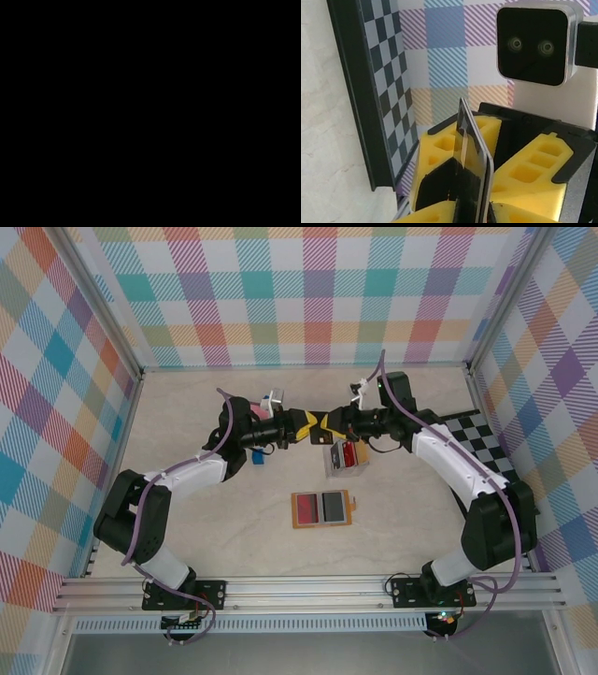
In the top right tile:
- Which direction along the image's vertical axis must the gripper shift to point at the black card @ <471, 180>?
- Up
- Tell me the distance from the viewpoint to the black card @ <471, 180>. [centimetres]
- 8.1cm
